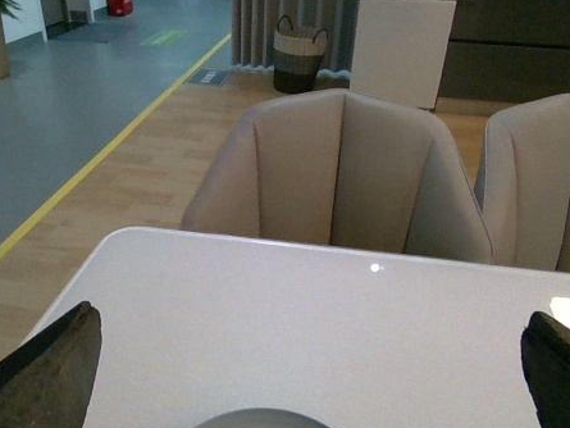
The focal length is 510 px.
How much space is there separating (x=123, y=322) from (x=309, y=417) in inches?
10.60

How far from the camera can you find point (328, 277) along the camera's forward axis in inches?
28.85

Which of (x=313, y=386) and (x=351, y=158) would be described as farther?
(x=351, y=158)

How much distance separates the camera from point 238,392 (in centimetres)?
52.9

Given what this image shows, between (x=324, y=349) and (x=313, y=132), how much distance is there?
35.2 cm

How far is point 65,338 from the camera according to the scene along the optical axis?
0.083m

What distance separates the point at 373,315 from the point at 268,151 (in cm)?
30.7

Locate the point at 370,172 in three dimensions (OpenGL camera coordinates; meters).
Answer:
(0.134, 0.065, -0.809)

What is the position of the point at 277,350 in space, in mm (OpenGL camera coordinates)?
(-9, -158, -591)

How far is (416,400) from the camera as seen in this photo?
52.8cm

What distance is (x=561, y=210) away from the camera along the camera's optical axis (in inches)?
34.27

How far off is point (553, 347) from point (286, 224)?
2.472 feet

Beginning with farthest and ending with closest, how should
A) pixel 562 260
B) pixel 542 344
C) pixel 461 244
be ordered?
pixel 562 260, pixel 461 244, pixel 542 344

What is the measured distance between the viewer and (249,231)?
2.754 feet

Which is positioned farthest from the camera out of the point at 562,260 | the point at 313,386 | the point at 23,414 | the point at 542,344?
the point at 562,260

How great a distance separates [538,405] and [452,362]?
1.733 ft

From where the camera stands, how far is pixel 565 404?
87 mm

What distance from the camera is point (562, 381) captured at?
0.088 meters

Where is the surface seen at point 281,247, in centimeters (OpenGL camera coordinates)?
(-0.7, -5.3, -79.7)

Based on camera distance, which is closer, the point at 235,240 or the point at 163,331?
the point at 163,331

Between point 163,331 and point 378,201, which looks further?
point 378,201

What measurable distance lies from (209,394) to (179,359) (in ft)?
0.216

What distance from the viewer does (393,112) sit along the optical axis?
2.610 feet
